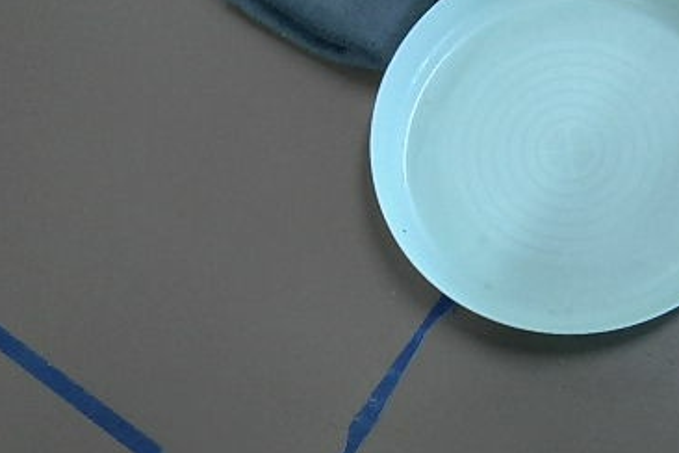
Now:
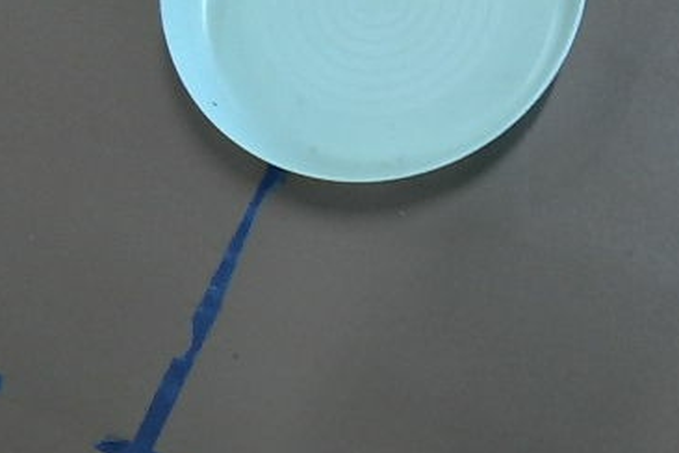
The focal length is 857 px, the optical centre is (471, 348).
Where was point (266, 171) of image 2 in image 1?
[440, 299]
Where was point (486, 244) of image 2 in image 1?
[639, 405]
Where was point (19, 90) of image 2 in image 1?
[221, 183]
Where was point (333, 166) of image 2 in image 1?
[505, 307]
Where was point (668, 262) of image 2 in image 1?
out of view
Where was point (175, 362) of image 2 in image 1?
out of view
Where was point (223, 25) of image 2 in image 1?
[421, 156]
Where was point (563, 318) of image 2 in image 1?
out of view
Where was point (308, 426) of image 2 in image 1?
out of view
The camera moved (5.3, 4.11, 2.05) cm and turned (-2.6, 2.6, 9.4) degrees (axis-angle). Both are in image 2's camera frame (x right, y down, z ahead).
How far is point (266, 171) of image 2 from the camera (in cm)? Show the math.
Match in image 1: (440, 299)
Lens distortion: small
Without the rotation = (440, 299) rotated by (2.6, -2.6, -9.4) degrees = (390, 269)
Shift in x = 390 − 266 = 124 px
Pixels from centre = 390 − 471 = -81 px
Depth = (focal length × move right − pixels from centre × move ahead) ÷ shift = (857 × 5.3 − (-81) × 2.05) ÷ 124 = (4542.1 − (-166.05)) ÷ 124 = 4708.15 ÷ 124 = 38.0 cm
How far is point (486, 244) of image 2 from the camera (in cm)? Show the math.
Match in image 1: (639, 405)
Lens distortion: small
Without the rotation = (639, 405) rotated by (2.6, -2.6, -9.4) degrees = (603, 341)
Shift in x = 603 − 486 = 117 px
Pixels from centre = 603 − 471 = 132 px
Depth = (focal length × move right − pixels from centre × move ahead) ÷ shift = (857 × 5.3 − 132 × 2.05) ÷ 117 = (4542.1 − 270.6) ÷ 117 = 4271.5 ÷ 117 = 36.5 cm
